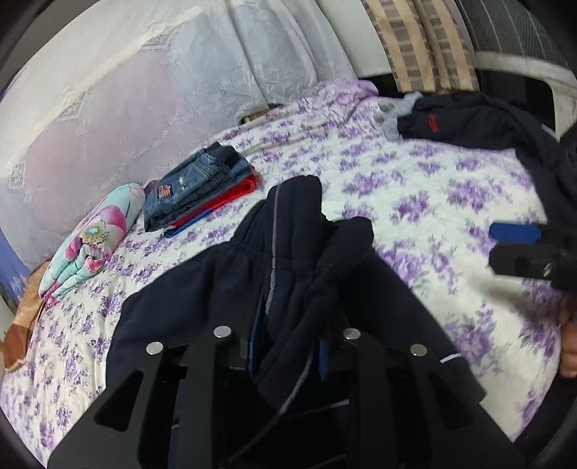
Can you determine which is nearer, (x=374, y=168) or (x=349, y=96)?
(x=374, y=168)

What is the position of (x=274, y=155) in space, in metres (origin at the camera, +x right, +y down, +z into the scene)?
(-0.033, -0.226, 0.584)

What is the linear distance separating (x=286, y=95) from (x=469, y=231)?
80.1 centimetres

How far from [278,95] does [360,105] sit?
0.308m

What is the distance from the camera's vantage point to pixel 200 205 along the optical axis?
41.8cm

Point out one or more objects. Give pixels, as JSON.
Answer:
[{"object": "dark pants", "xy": [224, 288]}, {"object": "floral quilt", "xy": [94, 235]}]

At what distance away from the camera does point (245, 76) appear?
63.9 cm

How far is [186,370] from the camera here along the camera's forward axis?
0.199ft

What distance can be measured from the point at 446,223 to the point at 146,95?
949 mm

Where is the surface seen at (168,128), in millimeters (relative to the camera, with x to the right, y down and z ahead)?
(-439, -406, 672)

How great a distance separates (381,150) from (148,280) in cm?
49.7

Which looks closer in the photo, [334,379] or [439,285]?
[334,379]

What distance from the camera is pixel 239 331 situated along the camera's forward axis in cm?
7.9

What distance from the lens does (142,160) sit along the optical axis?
699 mm

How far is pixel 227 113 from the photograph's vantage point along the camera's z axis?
697mm

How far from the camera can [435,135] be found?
34.1 cm

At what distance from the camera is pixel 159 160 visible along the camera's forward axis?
72.3 cm
